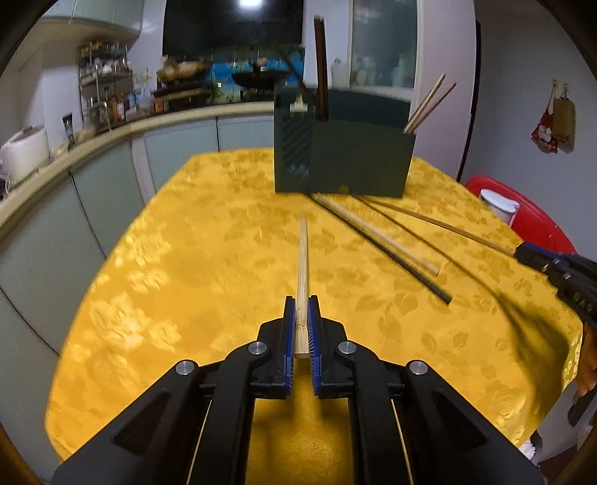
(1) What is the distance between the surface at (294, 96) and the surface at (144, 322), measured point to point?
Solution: Roughly 30.1 cm
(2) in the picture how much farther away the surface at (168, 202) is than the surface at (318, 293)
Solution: Roughly 13.2 cm
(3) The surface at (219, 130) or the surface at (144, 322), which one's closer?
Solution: The surface at (144, 322)
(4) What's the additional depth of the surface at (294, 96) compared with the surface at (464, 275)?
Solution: Roughly 4.1 cm
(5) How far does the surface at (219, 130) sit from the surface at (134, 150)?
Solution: Roughly 44.7 cm
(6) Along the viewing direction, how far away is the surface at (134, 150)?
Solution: Roughly 81.9 cm
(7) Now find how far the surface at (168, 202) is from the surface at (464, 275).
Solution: Roughly 42.6 cm
